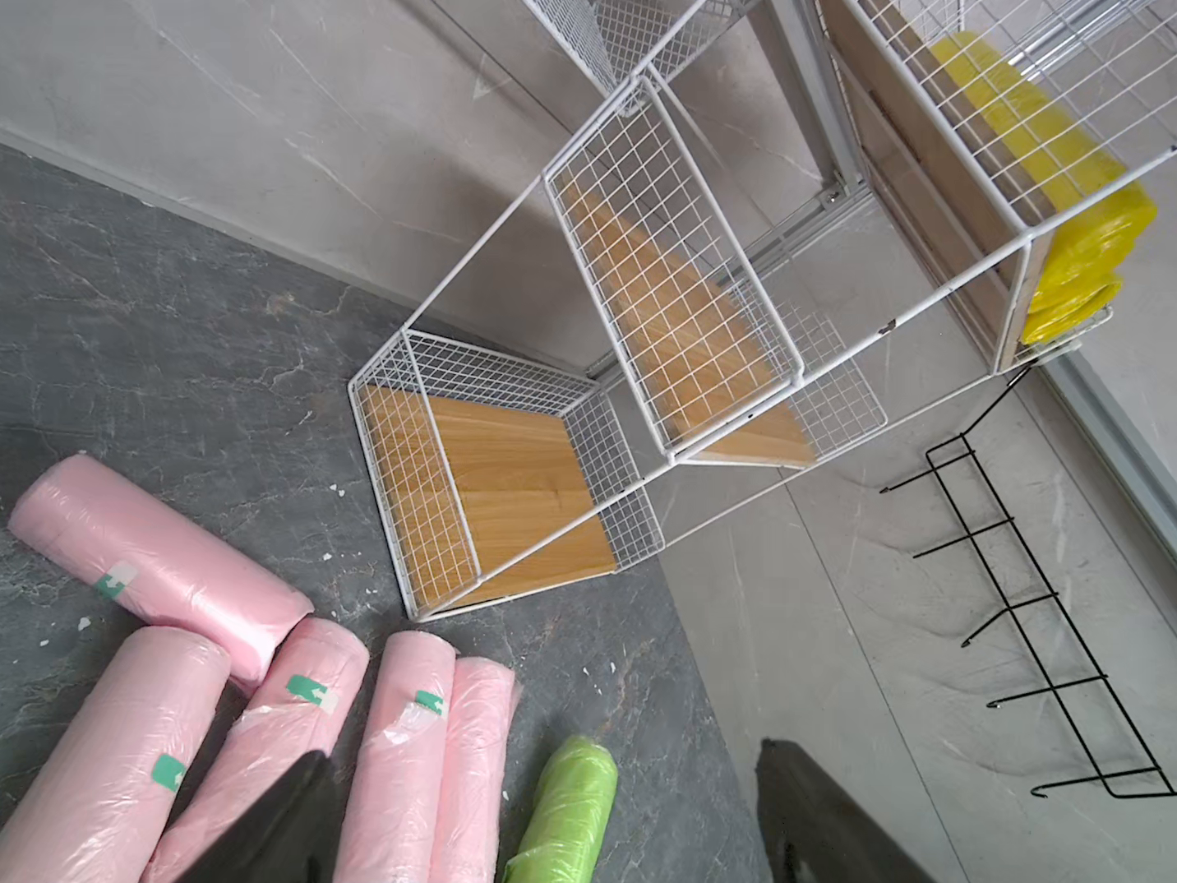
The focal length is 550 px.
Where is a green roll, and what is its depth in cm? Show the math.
Location: (549, 871)
Edges: (520, 846), (594, 866)
Size in pixels = sqrt((594 - 520)^2 + (866 - 846)^2) = 77 px
Physical size: about 5.1 cm
Distance = focal length * physical size / size in pixels = 550 * 5.1 / 77 = 36.4 cm
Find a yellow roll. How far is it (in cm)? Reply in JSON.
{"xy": [1054, 149], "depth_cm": 20.7}
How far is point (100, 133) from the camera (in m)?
0.383
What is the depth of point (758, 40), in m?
0.489
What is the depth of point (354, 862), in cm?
28.4
